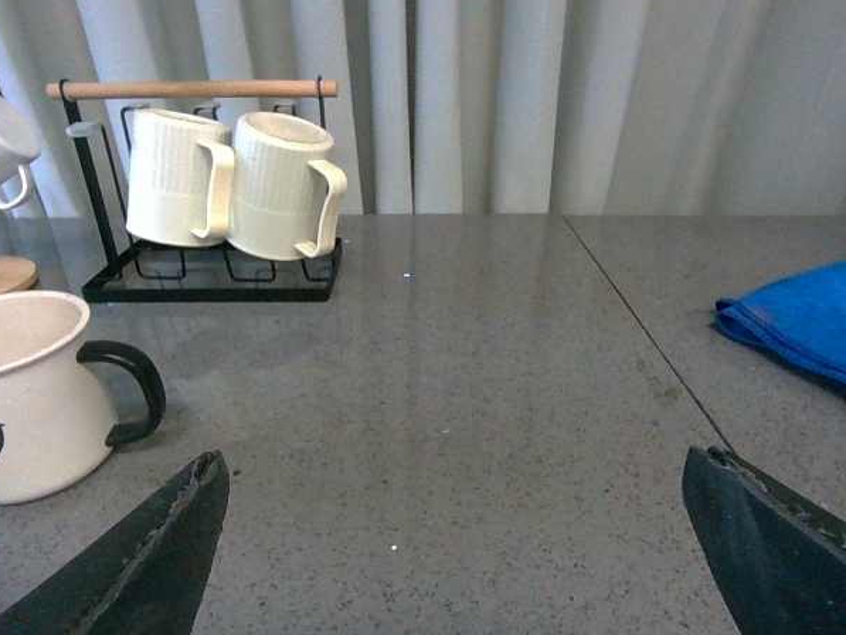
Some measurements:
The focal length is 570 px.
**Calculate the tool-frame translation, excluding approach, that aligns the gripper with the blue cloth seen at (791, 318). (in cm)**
Move 29.3 cm to the right and 13.1 cm down.

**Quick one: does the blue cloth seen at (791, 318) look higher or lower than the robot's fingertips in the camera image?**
In the camera image, the blue cloth seen at (791, 318) appears higher than the robot's fingertips.

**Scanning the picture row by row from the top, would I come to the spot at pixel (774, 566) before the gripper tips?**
No.

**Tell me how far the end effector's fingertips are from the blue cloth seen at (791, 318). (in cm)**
43.8 cm away.

